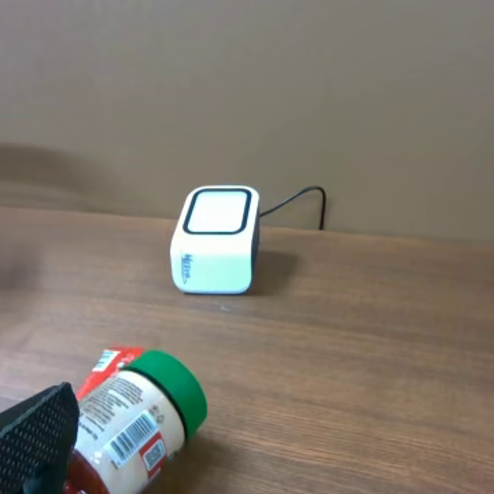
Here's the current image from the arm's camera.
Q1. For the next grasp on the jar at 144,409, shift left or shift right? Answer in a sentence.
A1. I'm going with left.

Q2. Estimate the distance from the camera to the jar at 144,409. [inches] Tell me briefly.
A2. Estimated at 10.4 inches.

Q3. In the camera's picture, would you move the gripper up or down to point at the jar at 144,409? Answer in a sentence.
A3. I'd say down.

